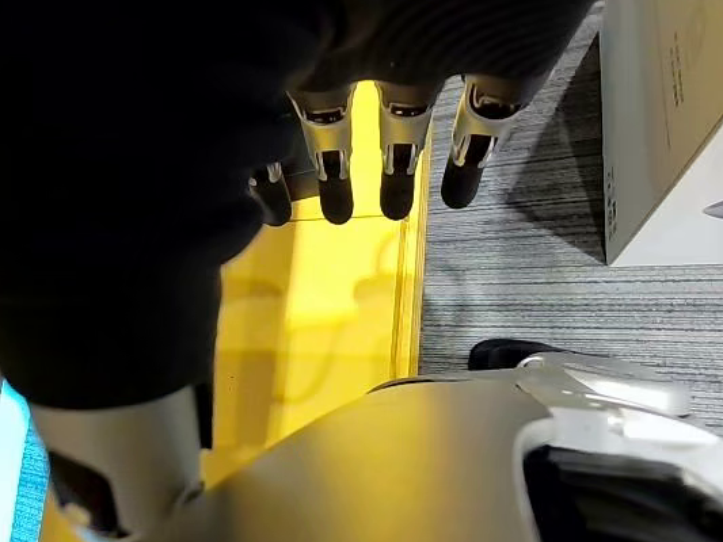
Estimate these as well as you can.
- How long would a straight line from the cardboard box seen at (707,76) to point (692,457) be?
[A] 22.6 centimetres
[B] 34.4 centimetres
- [A] 22.6 centimetres
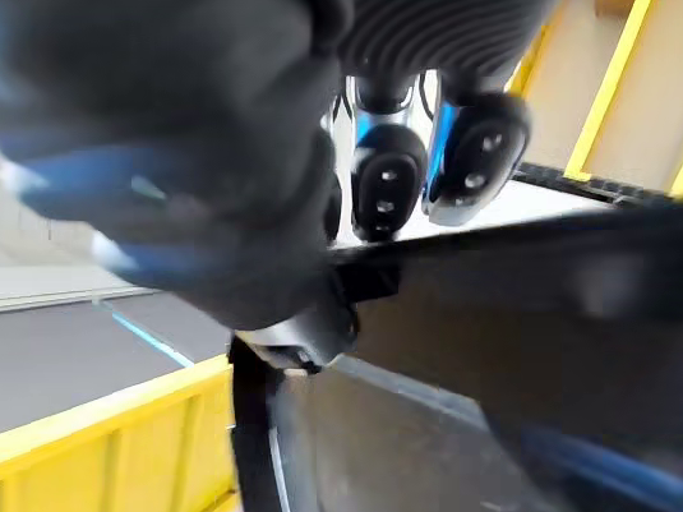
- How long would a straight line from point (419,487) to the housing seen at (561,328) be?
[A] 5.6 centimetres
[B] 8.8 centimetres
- [B] 8.8 centimetres
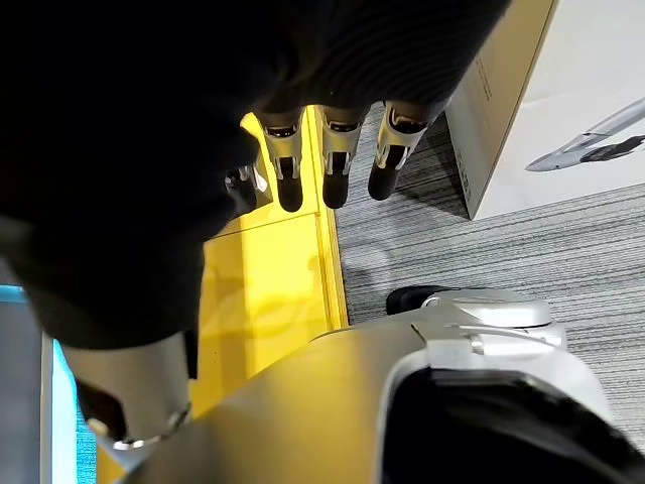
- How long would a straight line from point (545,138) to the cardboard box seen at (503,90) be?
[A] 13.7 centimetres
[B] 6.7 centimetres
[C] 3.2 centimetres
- [B] 6.7 centimetres
